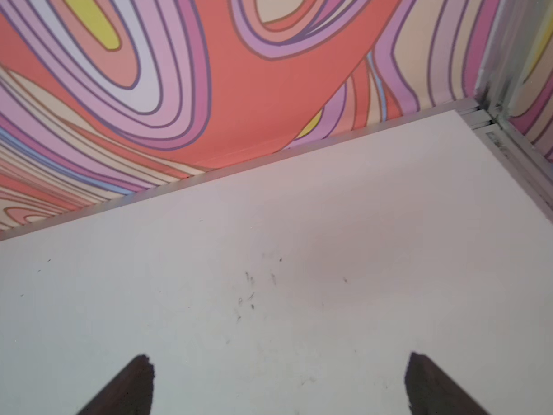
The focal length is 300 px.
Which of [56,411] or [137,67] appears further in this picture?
[137,67]

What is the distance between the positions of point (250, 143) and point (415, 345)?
0.31m

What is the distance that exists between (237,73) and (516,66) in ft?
1.13

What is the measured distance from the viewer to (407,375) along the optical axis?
0.10m

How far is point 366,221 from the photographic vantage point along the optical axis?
0.34 m

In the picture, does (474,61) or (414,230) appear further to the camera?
(474,61)

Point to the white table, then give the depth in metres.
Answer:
[188, 258], 0.366 metres

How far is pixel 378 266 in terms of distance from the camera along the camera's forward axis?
1.005 ft

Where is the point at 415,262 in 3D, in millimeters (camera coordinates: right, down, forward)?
(136, 50, 300)

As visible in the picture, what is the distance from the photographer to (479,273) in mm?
280

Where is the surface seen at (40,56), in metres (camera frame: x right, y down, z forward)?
(-0.261, -0.158, 0.332)

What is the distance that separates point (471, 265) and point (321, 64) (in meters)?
0.27

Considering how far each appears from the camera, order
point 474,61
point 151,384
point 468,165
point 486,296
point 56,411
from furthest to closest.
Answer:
point 474,61 > point 468,165 > point 56,411 > point 486,296 > point 151,384

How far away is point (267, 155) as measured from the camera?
45.3 centimetres

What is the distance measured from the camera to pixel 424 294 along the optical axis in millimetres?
281

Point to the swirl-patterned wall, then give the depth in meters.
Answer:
(235, 80), 0.376 meters

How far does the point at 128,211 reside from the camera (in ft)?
1.44

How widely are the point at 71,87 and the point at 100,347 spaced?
0.925ft

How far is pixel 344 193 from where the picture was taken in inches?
14.50
